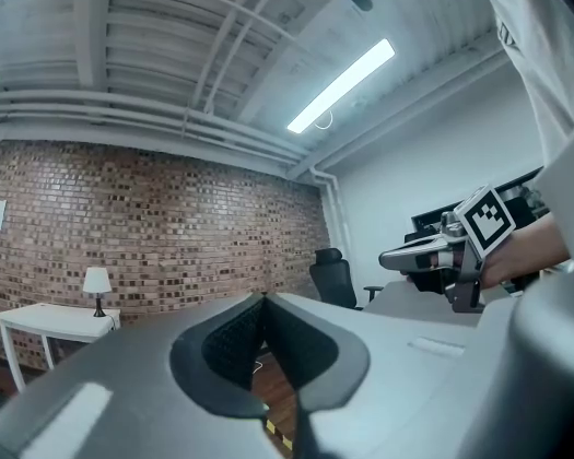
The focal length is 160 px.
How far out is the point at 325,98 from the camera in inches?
48.18

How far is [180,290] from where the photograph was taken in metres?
1.338

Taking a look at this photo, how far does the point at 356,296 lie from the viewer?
252.2 centimetres

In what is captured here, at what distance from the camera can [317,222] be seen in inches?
114.59

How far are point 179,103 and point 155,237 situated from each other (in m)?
1.610

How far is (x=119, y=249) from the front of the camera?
1027 millimetres

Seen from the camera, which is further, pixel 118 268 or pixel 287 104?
pixel 287 104

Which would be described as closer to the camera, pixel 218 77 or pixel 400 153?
pixel 218 77

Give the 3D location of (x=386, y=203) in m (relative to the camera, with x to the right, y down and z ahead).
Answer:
(1.436, -0.341, 2.222)

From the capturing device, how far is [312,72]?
1.371 meters

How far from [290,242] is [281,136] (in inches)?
65.15

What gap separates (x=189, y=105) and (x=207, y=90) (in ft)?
1.119

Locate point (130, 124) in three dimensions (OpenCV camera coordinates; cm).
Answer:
(-154.2, -104.1, 100.7)

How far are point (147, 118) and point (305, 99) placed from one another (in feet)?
6.098

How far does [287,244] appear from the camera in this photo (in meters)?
2.329

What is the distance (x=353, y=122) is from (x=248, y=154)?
1.514 m

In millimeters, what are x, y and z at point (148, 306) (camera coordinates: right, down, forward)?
(-1196, 729, 1108)

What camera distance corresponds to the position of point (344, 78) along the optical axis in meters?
1.030

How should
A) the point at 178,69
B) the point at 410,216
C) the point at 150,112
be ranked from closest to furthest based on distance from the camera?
the point at 178,69 < the point at 150,112 < the point at 410,216

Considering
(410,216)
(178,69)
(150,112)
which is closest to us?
(178,69)

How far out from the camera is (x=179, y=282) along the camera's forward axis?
134.7 cm

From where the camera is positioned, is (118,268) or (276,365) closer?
(118,268)

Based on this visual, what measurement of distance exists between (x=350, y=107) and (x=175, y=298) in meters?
3.121
